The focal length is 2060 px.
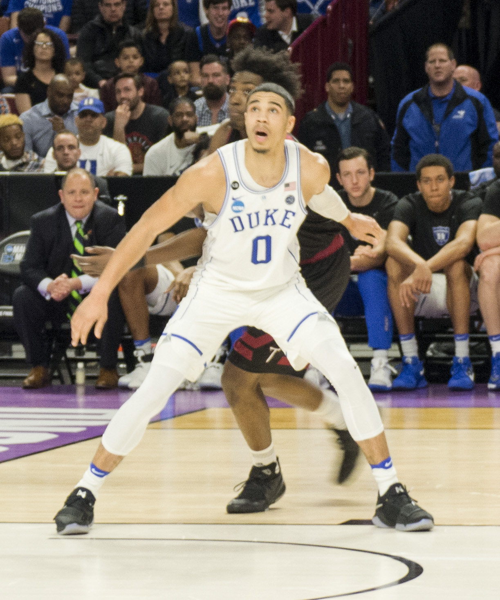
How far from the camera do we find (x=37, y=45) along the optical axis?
67.2 feet

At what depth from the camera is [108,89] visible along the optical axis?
66.8 ft

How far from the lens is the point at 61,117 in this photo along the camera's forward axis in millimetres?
19219

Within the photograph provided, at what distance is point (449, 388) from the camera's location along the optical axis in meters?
14.6

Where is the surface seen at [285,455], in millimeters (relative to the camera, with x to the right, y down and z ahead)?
(173, 757, 9984)

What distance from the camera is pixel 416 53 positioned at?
21.8 meters

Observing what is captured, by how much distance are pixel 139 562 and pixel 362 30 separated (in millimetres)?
16085

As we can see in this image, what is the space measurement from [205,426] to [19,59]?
36.6 ft

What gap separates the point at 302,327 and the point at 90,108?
11.1m

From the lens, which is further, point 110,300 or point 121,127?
point 121,127

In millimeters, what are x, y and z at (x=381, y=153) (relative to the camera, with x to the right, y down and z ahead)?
(1168, -1309, 18328)

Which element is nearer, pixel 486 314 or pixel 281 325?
pixel 281 325

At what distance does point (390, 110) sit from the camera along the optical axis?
2211 cm

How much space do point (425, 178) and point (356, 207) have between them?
0.65 metres

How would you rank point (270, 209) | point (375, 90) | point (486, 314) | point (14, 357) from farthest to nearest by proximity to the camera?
1. point (375, 90)
2. point (14, 357)
3. point (486, 314)
4. point (270, 209)

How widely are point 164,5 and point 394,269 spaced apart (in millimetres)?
7437

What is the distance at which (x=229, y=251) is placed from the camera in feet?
23.7

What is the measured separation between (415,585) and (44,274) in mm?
9981

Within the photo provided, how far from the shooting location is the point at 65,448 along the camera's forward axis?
10305mm

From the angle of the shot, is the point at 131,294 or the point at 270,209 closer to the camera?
the point at 270,209

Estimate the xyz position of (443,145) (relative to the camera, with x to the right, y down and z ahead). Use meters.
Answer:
(1.64, -1.31, 17.42)

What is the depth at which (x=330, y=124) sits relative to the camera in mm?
17922

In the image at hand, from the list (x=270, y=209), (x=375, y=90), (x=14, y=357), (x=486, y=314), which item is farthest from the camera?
(x=375, y=90)
